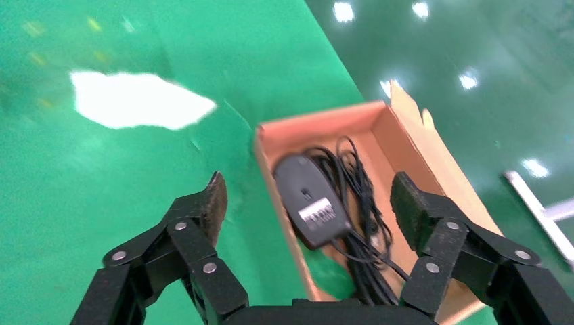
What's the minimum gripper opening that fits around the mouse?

6.0 cm

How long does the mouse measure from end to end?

10.6 cm

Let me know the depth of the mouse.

32.3 cm

